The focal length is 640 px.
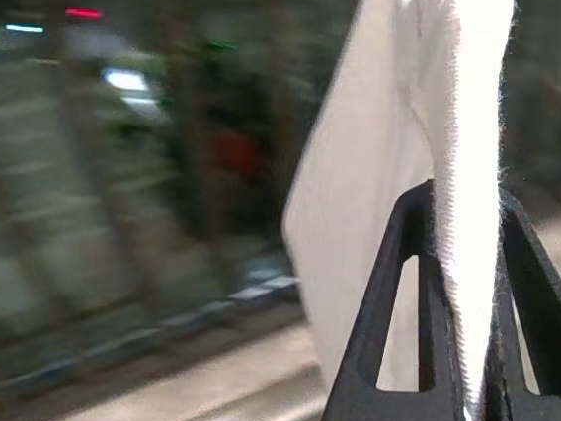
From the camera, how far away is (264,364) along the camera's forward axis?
46.95 inches

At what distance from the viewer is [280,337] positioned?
4.018 ft

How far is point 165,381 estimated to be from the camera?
3.906ft

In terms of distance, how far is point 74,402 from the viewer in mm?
1172

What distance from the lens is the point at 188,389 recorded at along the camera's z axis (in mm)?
1178
